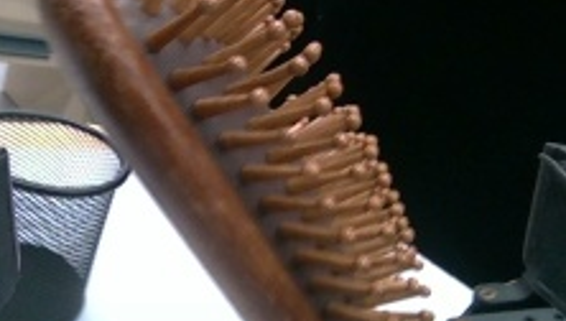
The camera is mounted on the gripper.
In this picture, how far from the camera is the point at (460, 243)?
approximately 1.35 meters
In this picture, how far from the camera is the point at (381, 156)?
approximately 1.48 meters
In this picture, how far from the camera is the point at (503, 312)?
approximately 0.21 meters
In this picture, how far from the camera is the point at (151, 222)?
approximately 0.44 meters
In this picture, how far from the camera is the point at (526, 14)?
approximately 1.21 meters
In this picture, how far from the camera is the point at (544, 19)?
approximately 1.19 meters
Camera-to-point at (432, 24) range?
approximately 1.36 meters
